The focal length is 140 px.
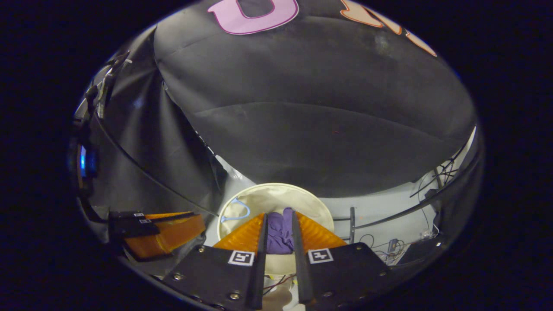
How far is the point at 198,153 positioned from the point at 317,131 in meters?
0.632

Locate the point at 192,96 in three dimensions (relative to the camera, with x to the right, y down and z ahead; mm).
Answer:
(-326, -268, 402)

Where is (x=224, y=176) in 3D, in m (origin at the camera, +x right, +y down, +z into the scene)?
(-0.411, 0.151, 1.013)

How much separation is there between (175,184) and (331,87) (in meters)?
0.765

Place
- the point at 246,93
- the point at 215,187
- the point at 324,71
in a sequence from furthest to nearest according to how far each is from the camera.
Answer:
the point at 215,187
the point at 246,93
the point at 324,71

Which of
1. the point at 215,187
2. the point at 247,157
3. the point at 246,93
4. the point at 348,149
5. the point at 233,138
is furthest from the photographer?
the point at 215,187

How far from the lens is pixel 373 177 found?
56.3cm

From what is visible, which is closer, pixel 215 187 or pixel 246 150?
pixel 246 150

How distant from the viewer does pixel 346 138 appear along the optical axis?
44.3 cm

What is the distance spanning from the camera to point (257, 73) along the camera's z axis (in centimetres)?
32.2

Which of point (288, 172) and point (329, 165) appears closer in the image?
point (329, 165)

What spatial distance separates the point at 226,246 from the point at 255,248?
0.078 feet

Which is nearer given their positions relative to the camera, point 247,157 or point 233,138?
point 233,138

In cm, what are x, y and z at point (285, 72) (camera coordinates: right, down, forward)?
(2.1, -27.0, 31.0)

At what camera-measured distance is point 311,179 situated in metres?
0.701

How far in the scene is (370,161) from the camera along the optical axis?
492 millimetres

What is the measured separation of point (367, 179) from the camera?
1.905 ft

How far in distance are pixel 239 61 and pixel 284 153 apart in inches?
17.40

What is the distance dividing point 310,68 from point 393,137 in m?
0.383

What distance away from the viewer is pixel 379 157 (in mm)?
458

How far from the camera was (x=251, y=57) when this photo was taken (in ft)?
0.907

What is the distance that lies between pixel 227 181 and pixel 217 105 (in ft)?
2.546

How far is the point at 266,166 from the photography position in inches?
27.65
